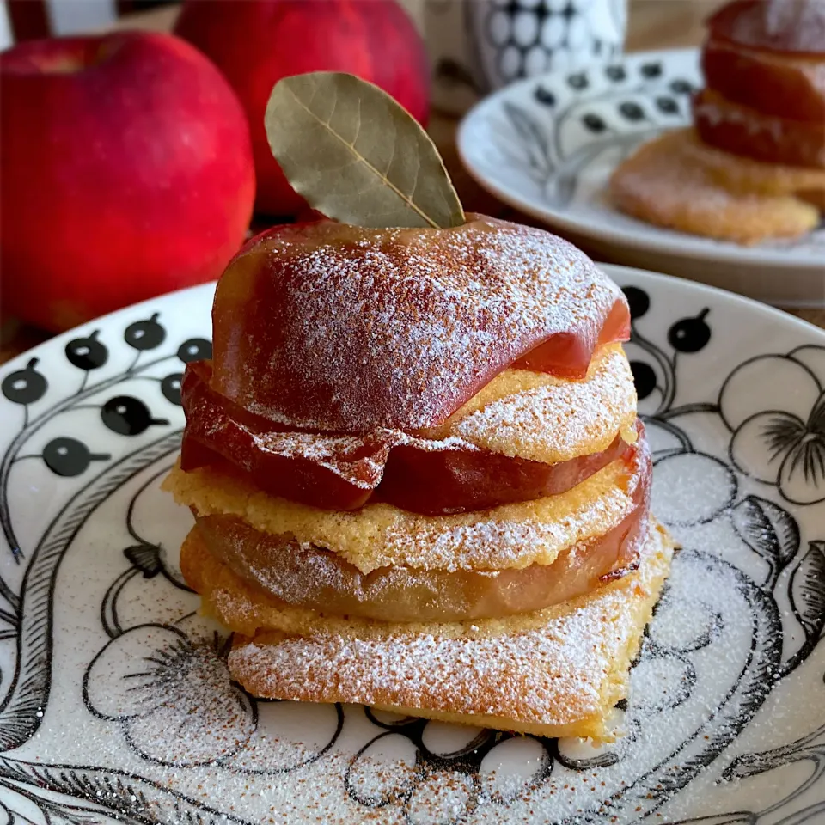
the caramelized apple top near [400, 321] size along longest axis:
0.064 m
the layered apple dessert near [423, 477] depth:
0.217 m
the bay leaf near [358, 154] / the layered apple dessert near [423, 477] distance:
0.056 m
longest extent of the crumbly cake crust near [428, 532]:
0.069 m
the bay leaf near [358, 154] width across:
0.022 m
